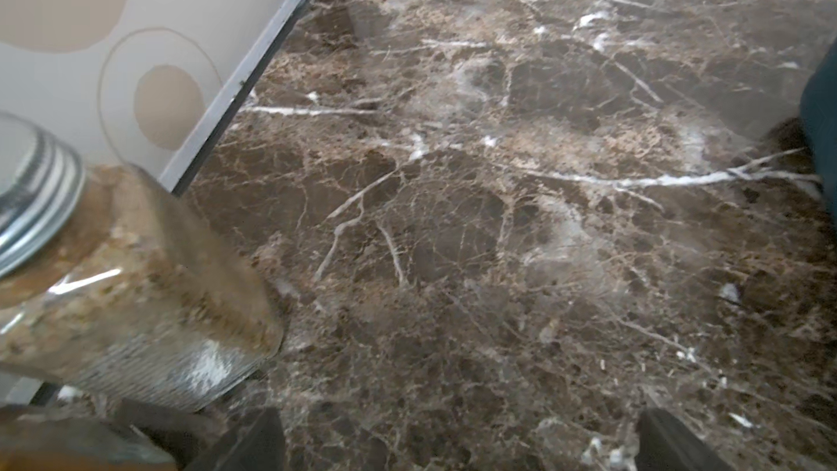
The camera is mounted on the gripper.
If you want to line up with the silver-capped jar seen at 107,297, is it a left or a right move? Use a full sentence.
The silver-capped jar seen at 107,297 is positioned to the gripper's left.

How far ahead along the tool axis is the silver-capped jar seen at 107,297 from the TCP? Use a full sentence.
Along where the gripper points, the separation between its tips and the silver-capped jar seen at 107,297 is 22 mm.

